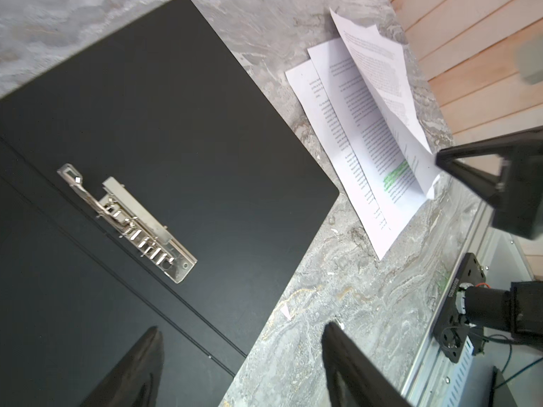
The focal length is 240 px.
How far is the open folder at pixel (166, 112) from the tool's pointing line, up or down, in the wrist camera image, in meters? Estimate: 0.054 m up.
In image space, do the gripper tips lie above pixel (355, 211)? No.
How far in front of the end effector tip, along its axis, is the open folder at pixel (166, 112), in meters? 0.199 m from the fingertips.
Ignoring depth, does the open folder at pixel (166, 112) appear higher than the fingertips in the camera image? Yes.
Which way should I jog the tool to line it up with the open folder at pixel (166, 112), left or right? Left, no doubt.
